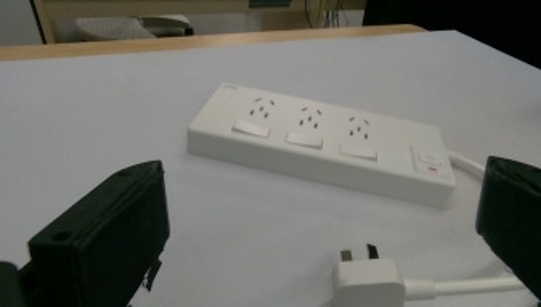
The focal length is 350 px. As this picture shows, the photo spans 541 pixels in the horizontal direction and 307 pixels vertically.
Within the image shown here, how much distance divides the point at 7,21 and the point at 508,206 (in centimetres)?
153.4

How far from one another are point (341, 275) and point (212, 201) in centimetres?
10.9

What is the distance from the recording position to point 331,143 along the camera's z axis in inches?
11.00

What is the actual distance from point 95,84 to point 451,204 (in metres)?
0.35

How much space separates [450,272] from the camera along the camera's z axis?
221 millimetres

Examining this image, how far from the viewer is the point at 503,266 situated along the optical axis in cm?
22.8

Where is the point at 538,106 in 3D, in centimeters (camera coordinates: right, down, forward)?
(35.6, -6.2, 44.3)

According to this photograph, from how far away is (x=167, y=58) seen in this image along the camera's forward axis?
1.406ft

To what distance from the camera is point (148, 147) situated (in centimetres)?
29.0

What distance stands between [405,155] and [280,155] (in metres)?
0.10

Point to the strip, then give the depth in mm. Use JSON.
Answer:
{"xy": [323, 140], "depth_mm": 282}

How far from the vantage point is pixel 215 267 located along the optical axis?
207 millimetres

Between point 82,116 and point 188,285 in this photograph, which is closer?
point 188,285

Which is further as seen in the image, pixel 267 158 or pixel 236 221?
pixel 267 158

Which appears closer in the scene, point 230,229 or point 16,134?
point 230,229

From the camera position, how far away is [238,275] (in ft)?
0.67

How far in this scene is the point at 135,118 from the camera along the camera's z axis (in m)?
0.32

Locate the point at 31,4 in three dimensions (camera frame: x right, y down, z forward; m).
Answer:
(-0.820, -0.513, 1.213)

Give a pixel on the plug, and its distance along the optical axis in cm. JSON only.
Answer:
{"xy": [366, 285], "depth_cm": 17.1}
